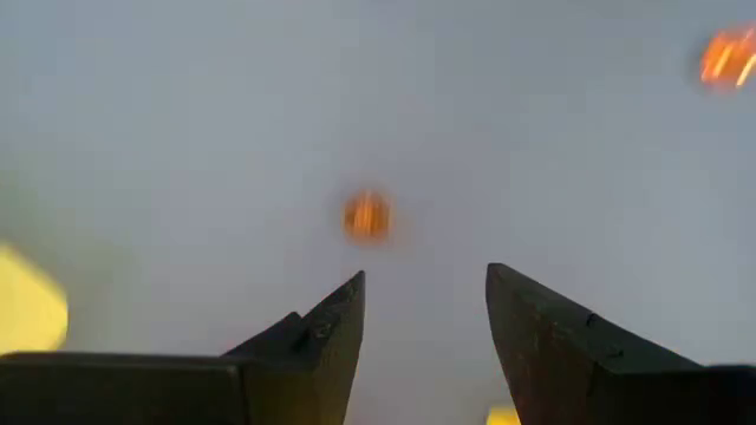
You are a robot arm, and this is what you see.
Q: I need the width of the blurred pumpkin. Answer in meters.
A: roughly 0.024 meters
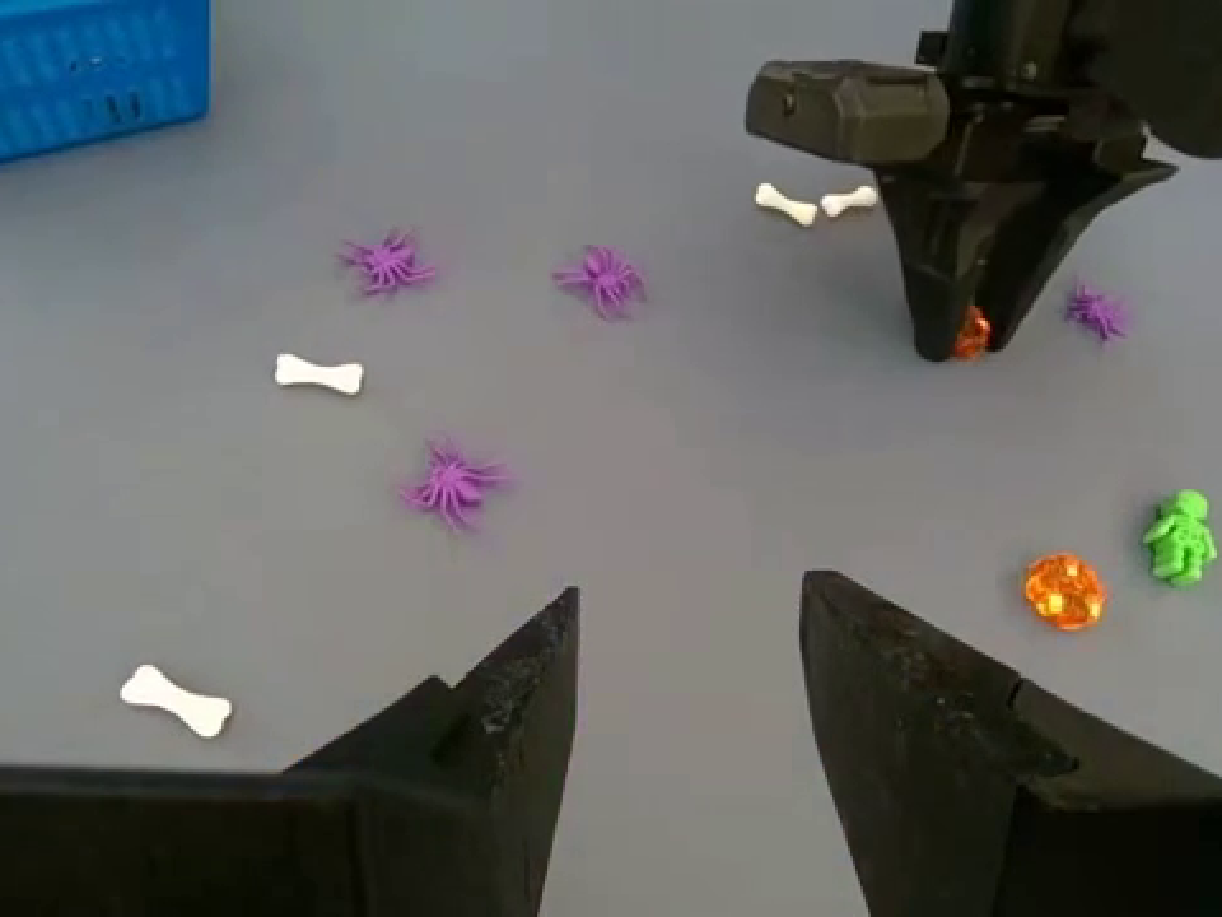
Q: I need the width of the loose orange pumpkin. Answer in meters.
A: roughly 0.025 meters
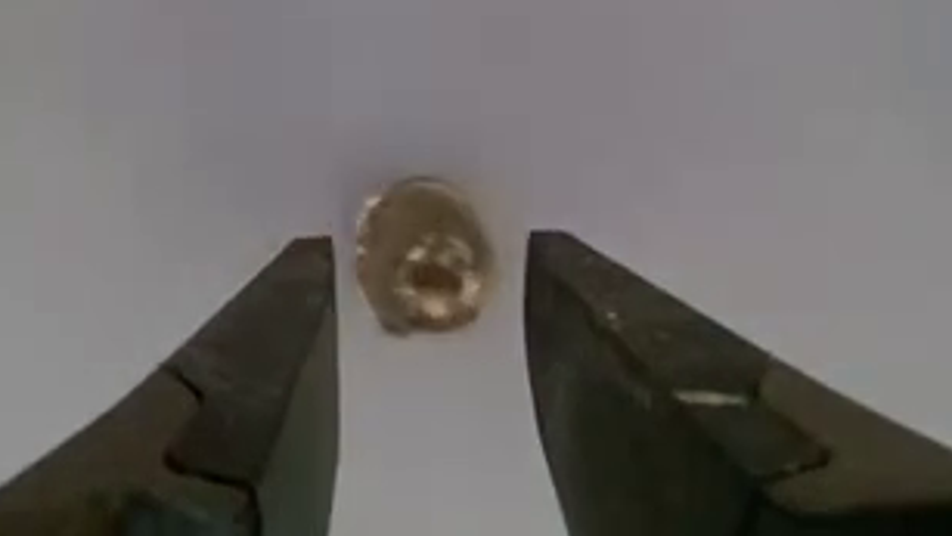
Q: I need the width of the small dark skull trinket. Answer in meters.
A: roughly 0.018 meters
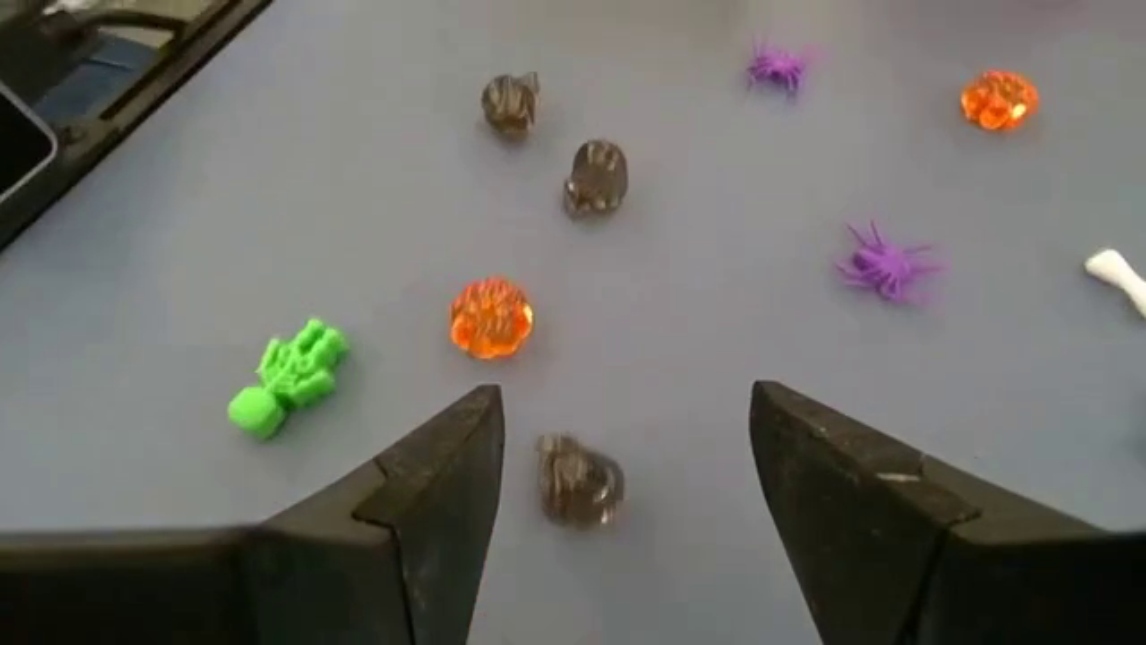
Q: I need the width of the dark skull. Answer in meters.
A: roughly 0.021 meters
